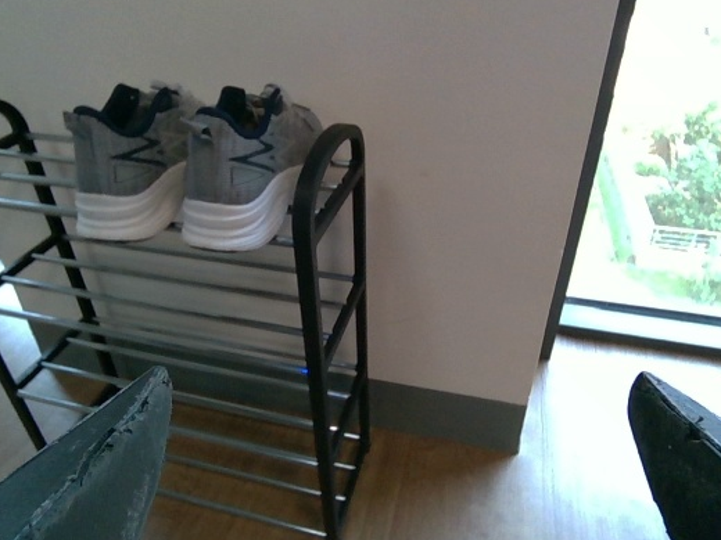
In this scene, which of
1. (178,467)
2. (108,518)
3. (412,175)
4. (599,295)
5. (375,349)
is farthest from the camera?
(599,295)

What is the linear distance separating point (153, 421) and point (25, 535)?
2.9 centimetres

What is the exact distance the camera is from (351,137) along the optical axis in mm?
507

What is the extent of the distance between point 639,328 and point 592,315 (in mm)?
95

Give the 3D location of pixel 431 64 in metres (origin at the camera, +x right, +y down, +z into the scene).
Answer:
(0.068, -0.196, 0.522)

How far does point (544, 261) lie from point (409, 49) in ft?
0.903

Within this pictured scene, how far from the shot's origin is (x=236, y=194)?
460 mm

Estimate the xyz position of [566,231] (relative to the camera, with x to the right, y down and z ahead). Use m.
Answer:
(0.222, -0.041, 0.595)

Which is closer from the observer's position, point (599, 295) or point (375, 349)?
point (375, 349)

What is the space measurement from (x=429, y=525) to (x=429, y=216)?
1.548ft

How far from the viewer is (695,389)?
3.402 ft

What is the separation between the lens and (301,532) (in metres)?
0.789

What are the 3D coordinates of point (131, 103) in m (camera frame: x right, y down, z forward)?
(-0.217, -0.158, 0.514)

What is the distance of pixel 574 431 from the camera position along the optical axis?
0.943m

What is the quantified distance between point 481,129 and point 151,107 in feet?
1.028

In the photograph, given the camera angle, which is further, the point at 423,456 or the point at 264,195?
the point at 423,456

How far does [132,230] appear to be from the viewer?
492 millimetres

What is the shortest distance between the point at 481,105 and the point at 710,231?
0.725 meters

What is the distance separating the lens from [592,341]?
114.0cm

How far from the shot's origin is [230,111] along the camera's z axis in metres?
0.463

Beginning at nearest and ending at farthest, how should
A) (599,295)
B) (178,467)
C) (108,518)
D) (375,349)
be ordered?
1. (108,518)
2. (375,349)
3. (178,467)
4. (599,295)

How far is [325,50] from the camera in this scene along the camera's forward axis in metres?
0.533

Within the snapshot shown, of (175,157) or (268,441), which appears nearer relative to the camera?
(175,157)
